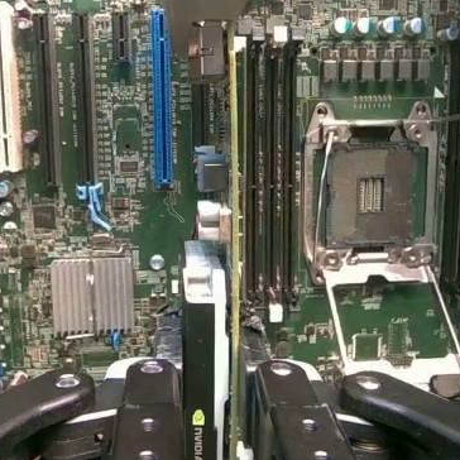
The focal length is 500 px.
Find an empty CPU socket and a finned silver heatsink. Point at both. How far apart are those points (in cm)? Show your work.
Empty CPU socket: at (373, 186), depth ≈ 28.0 cm
Finned silver heatsink: at (92, 297), depth ≈ 27.9 cm
Difference in the image plane ≈ 17.0 cm
Depth difference = 28.0 − 27.9 = 0.1 cm
Total distance = √(difference in the image plane² + depth difference²) = √(17.0² + 0.1²) = 17.0 cm
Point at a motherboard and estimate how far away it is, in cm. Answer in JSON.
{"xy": [110, 186], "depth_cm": 27.5}
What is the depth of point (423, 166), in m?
0.280
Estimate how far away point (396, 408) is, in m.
0.090
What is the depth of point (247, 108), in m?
0.268
